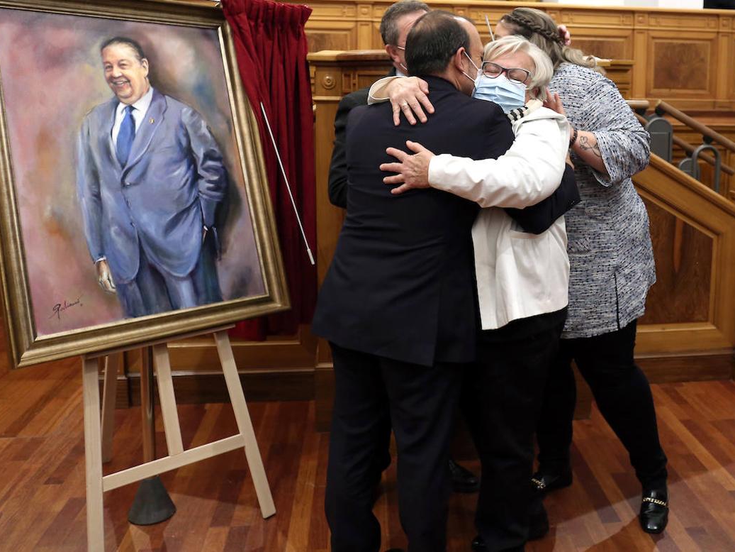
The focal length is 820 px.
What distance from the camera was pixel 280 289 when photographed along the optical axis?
243 cm

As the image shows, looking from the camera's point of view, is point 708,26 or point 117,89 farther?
point 708,26

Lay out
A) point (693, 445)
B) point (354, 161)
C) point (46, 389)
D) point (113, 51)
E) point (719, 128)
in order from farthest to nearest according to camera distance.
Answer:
point (719, 128)
point (46, 389)
point (693, 445)
point (113, 51)
point (354, 161)

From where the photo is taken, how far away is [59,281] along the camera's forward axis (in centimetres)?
206

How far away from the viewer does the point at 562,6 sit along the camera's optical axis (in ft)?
21.2

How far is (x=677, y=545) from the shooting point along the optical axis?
7.32ft

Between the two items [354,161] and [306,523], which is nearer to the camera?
[354,161]

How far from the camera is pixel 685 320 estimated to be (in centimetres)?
354

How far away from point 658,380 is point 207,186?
2.23 meters

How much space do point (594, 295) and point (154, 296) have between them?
117cm

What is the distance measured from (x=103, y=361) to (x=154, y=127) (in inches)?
68.2

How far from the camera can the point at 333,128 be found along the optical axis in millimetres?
2911

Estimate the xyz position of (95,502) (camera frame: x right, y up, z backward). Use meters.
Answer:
(-0.70, -0.59, -2.15)

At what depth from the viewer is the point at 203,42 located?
2364 millimetres

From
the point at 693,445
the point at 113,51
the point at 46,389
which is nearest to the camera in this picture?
the point at 113,51

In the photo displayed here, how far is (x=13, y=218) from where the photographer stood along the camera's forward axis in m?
2.00

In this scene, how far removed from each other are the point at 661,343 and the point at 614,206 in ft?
5.16

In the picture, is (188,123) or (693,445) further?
(693,445)

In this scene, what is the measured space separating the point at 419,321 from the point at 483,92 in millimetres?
527

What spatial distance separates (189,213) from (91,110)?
0.36 m

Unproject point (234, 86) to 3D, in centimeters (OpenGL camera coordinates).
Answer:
(-39, 55, -240)

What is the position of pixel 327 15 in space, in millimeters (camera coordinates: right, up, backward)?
(-312, 2020, -6389)

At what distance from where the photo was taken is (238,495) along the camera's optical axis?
2604mm
